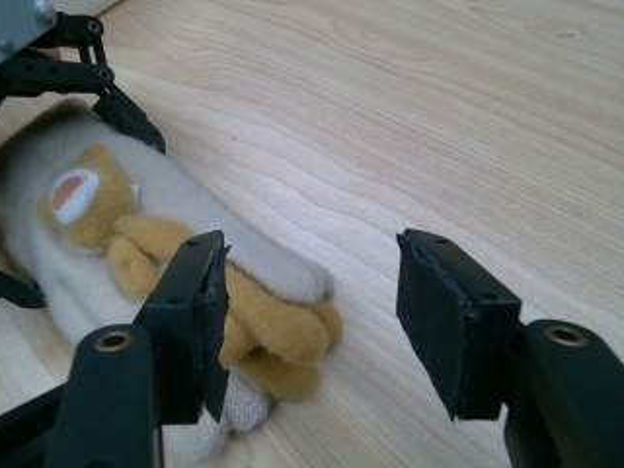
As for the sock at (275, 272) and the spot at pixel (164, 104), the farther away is the spot at pixel (164, 104).
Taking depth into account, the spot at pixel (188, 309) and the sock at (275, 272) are 4 inches apart.
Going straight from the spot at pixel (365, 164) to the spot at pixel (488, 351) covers 7 inches.
